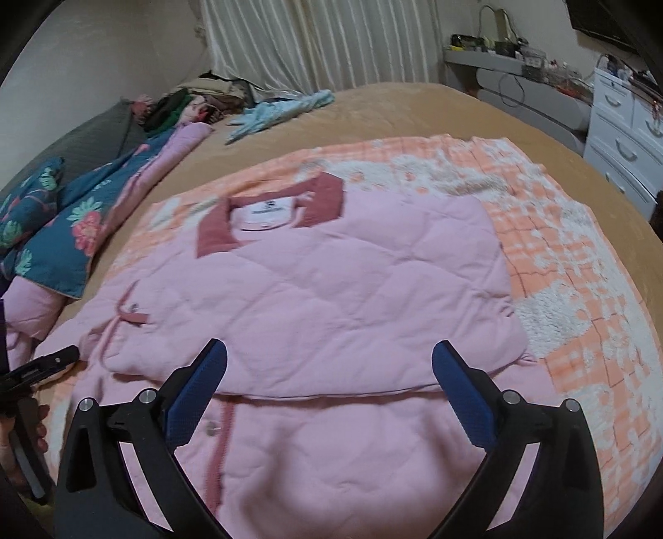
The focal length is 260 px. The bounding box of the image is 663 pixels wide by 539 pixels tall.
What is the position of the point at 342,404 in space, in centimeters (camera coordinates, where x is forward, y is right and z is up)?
(16.1, 0.9, -9.3)

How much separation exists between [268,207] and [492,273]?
312 millimetres

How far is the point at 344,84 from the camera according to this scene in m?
1.952

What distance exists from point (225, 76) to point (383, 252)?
2581 millimetres

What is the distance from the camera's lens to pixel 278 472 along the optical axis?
0.132 metres

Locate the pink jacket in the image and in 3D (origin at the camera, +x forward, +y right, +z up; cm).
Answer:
[332,286], at (20.6, 0.2, -1.2)

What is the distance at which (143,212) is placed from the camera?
0.631 meters

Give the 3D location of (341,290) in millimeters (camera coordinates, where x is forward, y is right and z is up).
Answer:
(201, 9, -15)

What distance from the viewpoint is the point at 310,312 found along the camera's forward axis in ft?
0.611

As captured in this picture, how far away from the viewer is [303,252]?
0.237m

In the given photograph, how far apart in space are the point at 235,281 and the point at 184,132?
128.4 centimetres

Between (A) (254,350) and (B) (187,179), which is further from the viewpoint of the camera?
(B) (187,179)

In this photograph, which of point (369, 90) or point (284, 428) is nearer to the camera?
point (284, 428)

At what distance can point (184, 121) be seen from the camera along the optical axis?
1348 millimetres

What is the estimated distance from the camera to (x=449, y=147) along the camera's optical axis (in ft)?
1.359

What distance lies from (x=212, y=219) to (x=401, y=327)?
1.069 ft

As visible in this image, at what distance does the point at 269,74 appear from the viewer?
1830mm

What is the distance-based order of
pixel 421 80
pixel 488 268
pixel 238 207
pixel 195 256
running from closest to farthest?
pixel 488 268
pixel 195 256
pixel 238 207
pixel 421 80
